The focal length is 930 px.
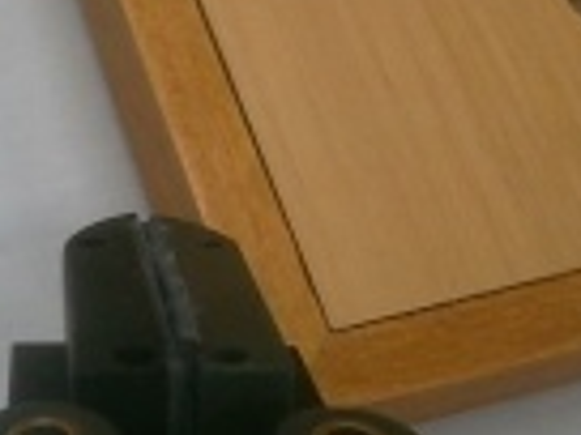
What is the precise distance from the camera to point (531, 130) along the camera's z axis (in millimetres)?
127

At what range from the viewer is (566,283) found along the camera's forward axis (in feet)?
0.372

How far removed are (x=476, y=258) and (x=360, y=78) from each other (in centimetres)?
2.8

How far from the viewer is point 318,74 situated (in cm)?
12.2

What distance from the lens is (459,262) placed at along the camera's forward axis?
111 mm

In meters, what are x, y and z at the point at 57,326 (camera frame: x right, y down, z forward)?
(-0.029, 0.014, 0.114)

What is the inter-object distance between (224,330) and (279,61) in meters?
0.047

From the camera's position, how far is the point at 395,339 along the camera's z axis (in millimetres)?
105

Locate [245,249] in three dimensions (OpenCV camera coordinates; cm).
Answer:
(-0.5, 0.4, 10.4)

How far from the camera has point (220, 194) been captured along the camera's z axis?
107 millimetres

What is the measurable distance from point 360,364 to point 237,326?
0.021m

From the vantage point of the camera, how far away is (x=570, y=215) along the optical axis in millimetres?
120

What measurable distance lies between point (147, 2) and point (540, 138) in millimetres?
52

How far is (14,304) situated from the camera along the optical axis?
11.5 cm

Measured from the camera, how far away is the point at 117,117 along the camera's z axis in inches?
5.11

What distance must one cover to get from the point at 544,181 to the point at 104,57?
0.197 feet

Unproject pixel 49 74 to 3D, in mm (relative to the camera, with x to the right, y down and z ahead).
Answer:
(-35, -21, 133)
